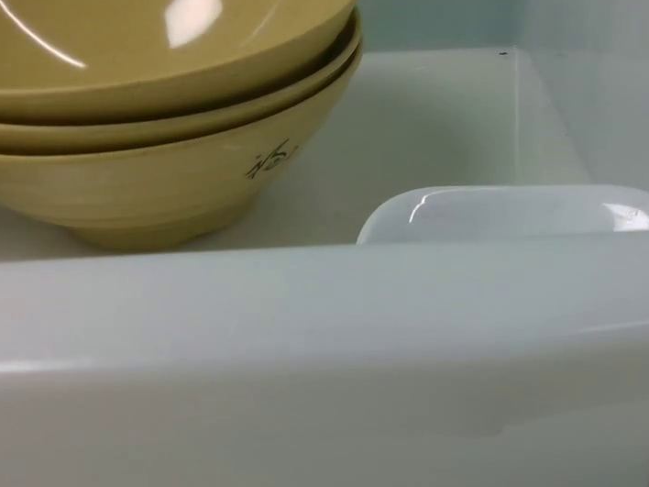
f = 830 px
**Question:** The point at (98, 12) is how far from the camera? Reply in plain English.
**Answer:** It's 44.1 cm away.

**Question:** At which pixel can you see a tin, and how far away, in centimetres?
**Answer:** I can't answer that: there isn't a tin in the photo.

